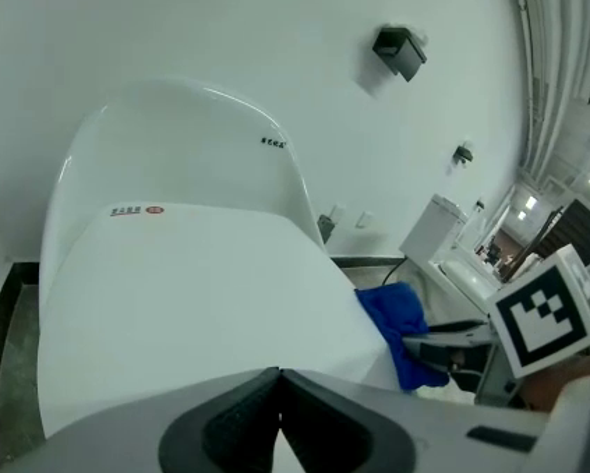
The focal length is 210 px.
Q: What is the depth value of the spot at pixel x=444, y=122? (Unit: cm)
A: Approximately 107.3 centimetres.
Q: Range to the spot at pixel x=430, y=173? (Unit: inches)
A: Approximately 51.8 inches.
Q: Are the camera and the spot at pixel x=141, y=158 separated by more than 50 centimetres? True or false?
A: False.
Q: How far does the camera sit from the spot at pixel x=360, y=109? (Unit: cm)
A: Approximately 75.3 centimetres.
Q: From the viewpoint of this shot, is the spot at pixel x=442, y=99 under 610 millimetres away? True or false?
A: False.
